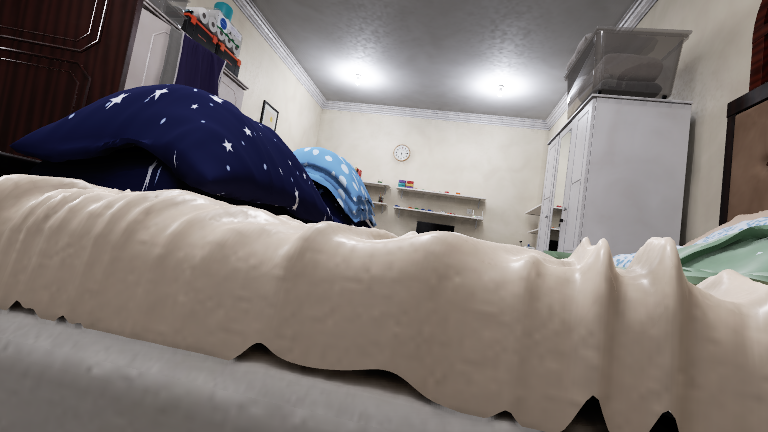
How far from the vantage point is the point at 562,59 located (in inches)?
173.93

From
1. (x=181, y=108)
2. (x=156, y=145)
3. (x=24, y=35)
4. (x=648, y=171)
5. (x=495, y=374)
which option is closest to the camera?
(x=495, y=374)

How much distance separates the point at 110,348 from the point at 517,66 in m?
5.21

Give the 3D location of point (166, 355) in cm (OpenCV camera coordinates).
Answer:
(-16.1, 10.3, 27.9)

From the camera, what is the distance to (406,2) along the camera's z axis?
3838 millimetres

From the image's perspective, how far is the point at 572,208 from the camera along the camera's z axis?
8.338 ft

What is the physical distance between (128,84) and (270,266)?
2534 millimetres

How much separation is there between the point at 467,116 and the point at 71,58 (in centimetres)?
559.1

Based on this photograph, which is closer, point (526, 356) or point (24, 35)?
point (526, 356)

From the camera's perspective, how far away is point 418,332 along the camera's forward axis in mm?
261

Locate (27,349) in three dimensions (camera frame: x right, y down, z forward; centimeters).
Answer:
(-27.0, 10.1, 28.5)

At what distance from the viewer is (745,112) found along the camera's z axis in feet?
5.79

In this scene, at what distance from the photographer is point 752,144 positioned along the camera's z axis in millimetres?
1695

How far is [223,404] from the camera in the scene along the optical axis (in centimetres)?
25.6

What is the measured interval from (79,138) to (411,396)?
0.64 metres

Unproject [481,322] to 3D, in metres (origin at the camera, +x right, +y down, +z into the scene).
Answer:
(0.067, 0.073, 0.258)

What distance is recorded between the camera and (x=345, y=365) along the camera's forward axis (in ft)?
0.86

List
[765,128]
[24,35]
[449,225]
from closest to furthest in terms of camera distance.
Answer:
1. [765,128]
2. [24,35]
3. [449,225]

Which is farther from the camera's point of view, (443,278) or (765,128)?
(765,128)

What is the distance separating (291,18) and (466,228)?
4034 mm

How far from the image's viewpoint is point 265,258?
295 millimetres

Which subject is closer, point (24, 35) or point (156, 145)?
point (156, 145)

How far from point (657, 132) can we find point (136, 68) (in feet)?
10.53
